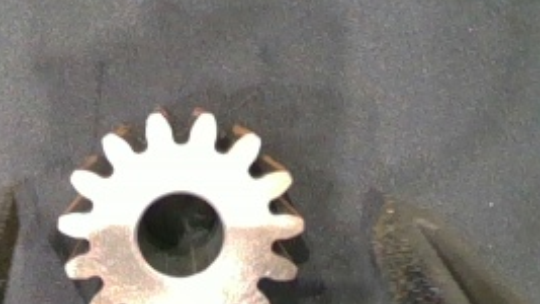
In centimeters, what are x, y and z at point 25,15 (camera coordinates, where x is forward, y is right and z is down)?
(12.8, -4.9, -2.7)

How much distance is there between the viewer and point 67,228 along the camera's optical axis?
0.371 feet

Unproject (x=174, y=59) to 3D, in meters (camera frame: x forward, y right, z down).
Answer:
(0.133, -0.019, -0.018)

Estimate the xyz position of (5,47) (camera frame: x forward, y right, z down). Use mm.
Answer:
(128, -53, -21)

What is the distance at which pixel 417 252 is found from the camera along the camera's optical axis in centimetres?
11.0

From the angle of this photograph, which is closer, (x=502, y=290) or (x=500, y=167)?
(x=502, y=290)

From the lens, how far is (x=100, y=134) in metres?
0.132

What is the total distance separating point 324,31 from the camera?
0.137 m

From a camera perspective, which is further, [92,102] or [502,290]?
[92,102]

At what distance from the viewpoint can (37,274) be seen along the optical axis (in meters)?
0.132

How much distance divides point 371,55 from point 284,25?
1.8 cm

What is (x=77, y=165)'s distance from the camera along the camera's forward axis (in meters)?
0.132

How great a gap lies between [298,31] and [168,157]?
1.55 inches

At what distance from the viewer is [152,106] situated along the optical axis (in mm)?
133

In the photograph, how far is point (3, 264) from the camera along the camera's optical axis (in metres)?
0.101

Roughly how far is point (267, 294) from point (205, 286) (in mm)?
26

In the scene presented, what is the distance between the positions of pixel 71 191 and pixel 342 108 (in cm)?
5.8

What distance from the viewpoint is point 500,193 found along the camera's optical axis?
14.6 centimetres

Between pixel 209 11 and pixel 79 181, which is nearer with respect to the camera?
pixel 79 181

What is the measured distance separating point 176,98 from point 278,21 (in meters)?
0.025

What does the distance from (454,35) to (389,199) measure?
0.112 feet
